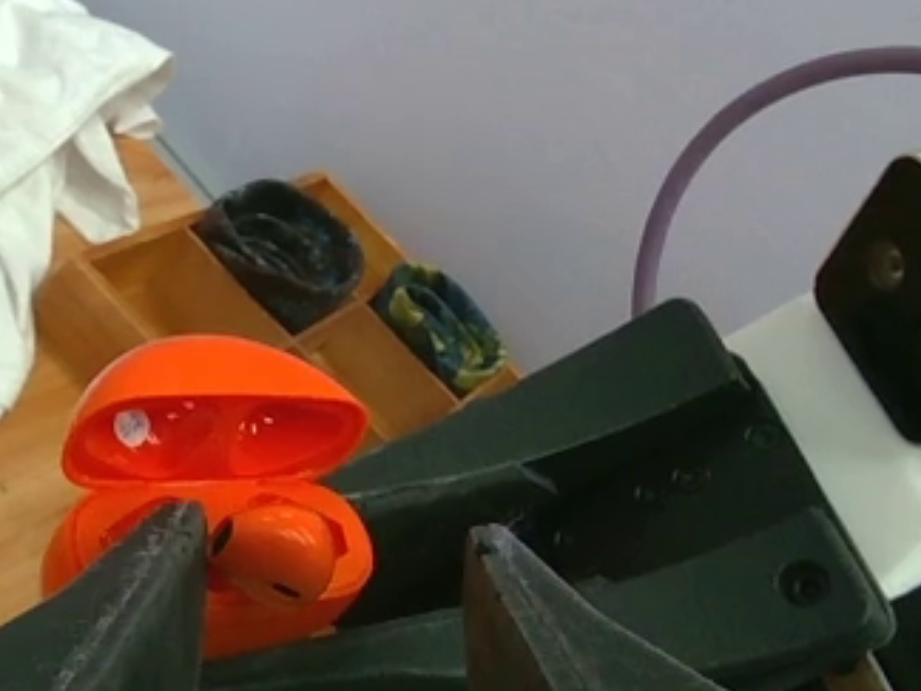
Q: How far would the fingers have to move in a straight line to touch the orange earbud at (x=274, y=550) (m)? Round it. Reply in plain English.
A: About 0.01 m.
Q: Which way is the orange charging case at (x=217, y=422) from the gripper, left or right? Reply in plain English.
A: Left, as far as I can tell.
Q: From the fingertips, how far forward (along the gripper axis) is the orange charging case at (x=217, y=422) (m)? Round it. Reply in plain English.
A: About 0.02 m along the axis.
